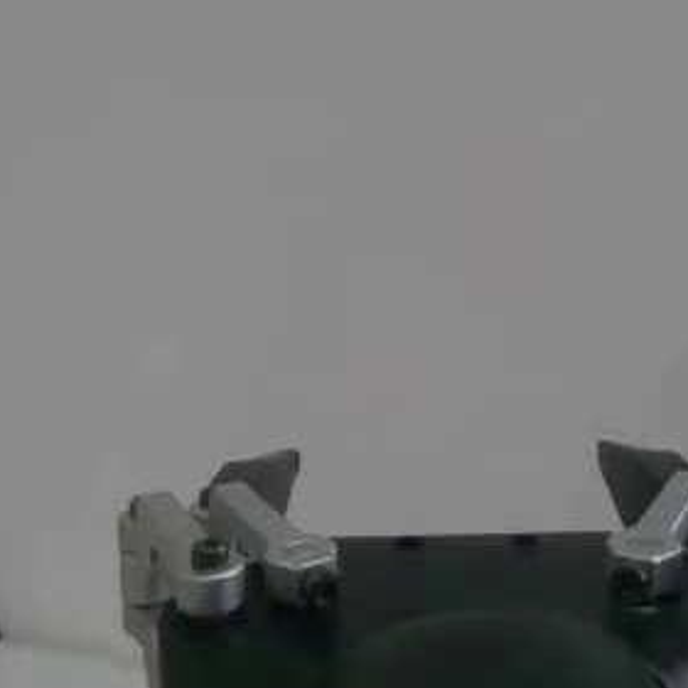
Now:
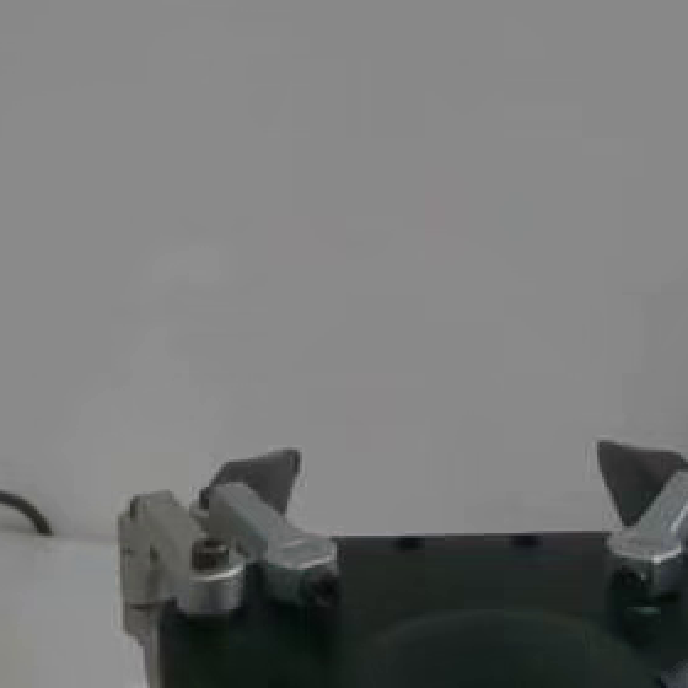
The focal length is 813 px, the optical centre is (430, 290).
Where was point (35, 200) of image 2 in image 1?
[16, 291]
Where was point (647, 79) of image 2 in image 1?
[640, 193]
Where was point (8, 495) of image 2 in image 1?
out of view
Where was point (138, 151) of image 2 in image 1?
[124, 246]
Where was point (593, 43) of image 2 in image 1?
[586, 155]
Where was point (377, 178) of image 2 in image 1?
[363, 282]
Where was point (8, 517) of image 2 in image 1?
out of view
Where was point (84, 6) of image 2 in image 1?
[81, 102]
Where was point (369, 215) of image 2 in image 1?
[354, 319]
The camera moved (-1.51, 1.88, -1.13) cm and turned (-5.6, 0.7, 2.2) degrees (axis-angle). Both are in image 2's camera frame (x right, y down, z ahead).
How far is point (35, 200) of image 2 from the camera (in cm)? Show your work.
Same point in image 1: (16, 291)
Lens distortion: small
Corrected for the turn = (16, 291) rotated by (5.6, -0.7, -2.2) degrees = (1, 227)
Parallax in x = 1 - 35 = -34 px
Pixels from centre = 1 - 430 = -429 px
Depth = (focal length × move right - pixels from centre × move ahead) / parallax = (813 × (-1.51) - (-429) × (-1.13)) / (-34) = (-1227.63 - 484.77) / (-34) = -1712.4 / (-34) = 50.4 cm
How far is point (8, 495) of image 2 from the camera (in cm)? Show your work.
Same point in image 1: out of view, so can't triangulate
Depth ≈ 51.0 cm
